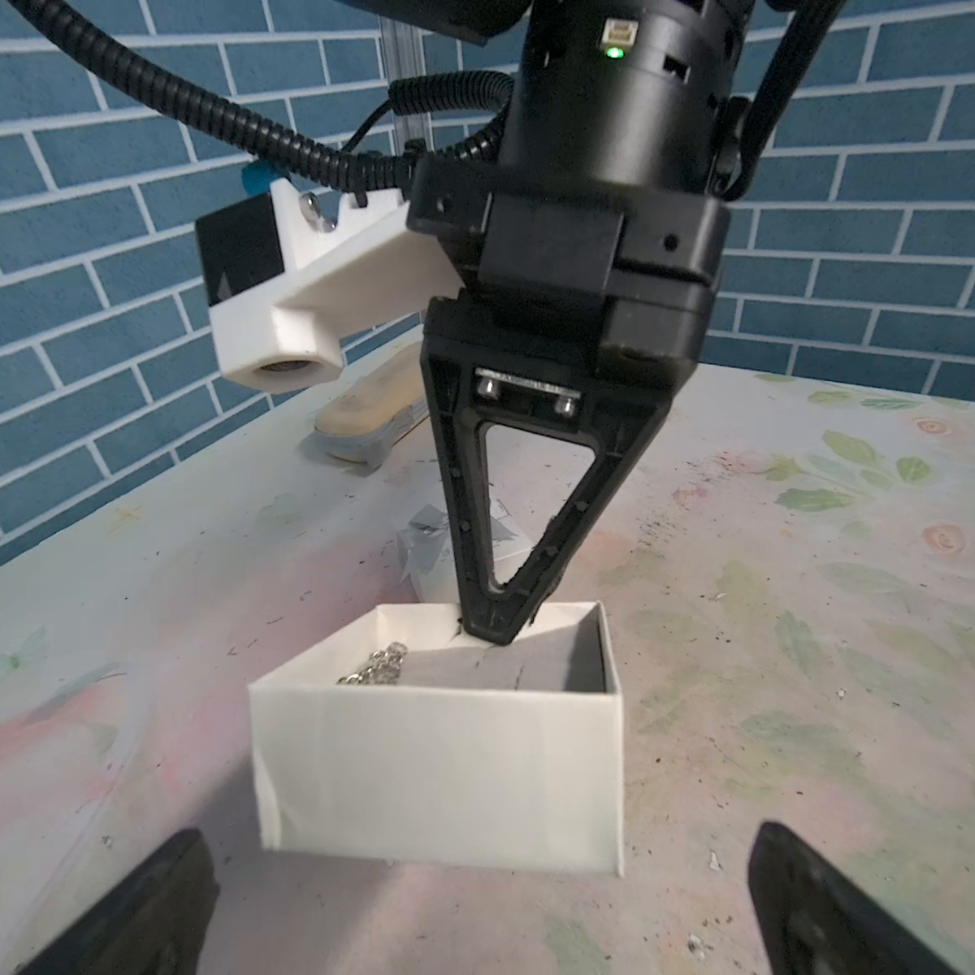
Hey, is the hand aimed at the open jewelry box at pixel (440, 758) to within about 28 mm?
yes
